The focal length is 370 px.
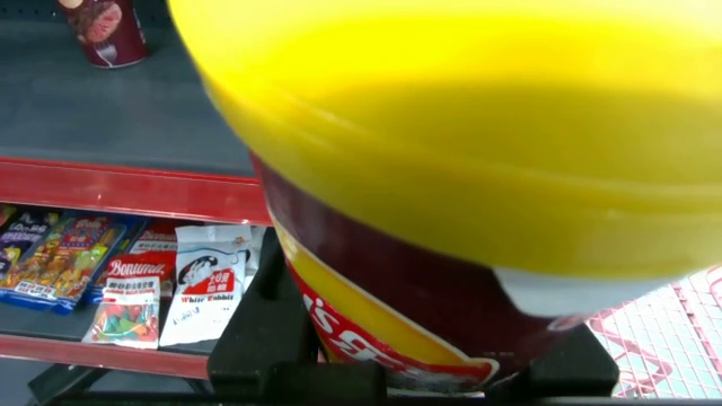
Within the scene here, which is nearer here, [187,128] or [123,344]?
[187,128]

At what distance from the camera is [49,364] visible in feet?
3.083

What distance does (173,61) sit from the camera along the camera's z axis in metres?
0.447

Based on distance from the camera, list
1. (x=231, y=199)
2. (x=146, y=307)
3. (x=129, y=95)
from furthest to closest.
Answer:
(x=146, y=307) > (x=129, y=95) > (x=231, y=199)

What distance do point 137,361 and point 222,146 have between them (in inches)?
20.12

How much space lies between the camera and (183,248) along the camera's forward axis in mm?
689

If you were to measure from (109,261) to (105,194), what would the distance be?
0.476 metres

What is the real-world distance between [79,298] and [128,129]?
47.5cm

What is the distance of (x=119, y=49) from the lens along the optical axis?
41.5 centimetres

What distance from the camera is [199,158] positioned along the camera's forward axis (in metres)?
0.311

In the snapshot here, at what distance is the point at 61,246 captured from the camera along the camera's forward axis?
710mm

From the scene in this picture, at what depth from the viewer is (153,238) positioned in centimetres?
73.5

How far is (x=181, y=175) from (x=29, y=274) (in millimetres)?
603

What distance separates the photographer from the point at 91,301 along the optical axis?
25.99 inches

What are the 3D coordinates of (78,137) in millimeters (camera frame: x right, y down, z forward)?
(-251, -58, 332)

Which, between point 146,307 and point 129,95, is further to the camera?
point 146,307

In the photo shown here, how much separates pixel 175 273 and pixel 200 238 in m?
0.075

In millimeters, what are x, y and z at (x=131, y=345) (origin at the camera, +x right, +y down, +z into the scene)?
(-378, 240, 615)

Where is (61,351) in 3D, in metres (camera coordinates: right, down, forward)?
(-0.507, 0.256, 0.632)

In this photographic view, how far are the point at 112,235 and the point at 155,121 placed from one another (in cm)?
50.5

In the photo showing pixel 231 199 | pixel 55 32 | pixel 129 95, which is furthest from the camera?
pixel 55 32

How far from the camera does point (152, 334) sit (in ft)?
2.036

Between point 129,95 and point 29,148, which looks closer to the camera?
point 29,148
